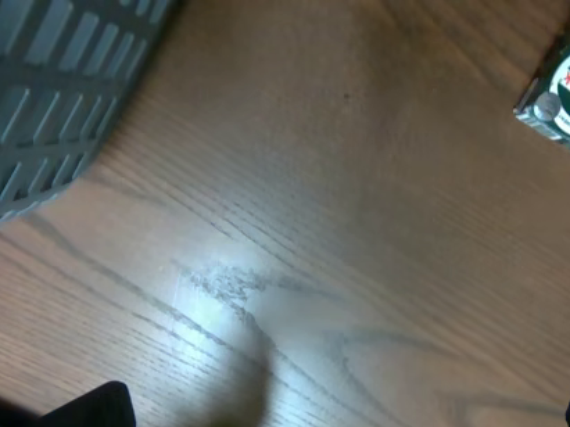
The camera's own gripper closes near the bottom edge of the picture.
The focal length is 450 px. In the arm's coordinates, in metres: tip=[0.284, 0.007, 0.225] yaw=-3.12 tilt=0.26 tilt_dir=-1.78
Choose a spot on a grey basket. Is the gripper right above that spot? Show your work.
Grey basket: pixel (21, 67)
Going straight down, the gripper lands at: (326, 230)
Offset right in the picture ~ -0.116 m
Offset up in the picture ~ 0.085 m
Picture right, in the arm's axes = (cos(yaw), sin(yaw)) = (cos(-3.12), sin(-3.12)) = (-1.000, -0.022)
Picture up, in the arm's axes = (-sin(yaw), cos(yaw)) = (0.022, -1.000)
Move = offset right * picture right + offset up * picture up = -0.116 * (-1.000, -0.022) + 0.085 * (0.022, -1.000) = (0.118, -0.082) m
Goal = tip + move = (0.284, 0.007) + (0.118, -0.082) = (0.402, -0.075) m
Distance to move = sqrt(0.118**2 + (-0.082)**2) = 0.144 m
Lined up (within 0.02 m)? 0.144 >= 0.02, so no
